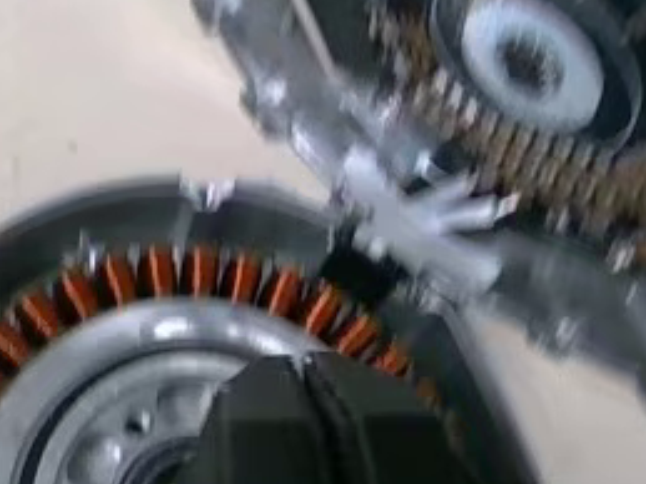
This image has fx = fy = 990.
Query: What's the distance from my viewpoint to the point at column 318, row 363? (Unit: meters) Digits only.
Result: 0.095
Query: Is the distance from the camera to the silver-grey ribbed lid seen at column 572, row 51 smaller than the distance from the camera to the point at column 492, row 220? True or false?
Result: True
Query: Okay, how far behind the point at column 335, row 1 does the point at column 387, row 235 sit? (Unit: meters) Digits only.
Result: 0.023
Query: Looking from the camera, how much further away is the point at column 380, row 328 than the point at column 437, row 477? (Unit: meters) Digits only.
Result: 0.080
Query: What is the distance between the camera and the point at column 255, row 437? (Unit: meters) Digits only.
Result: 0.076
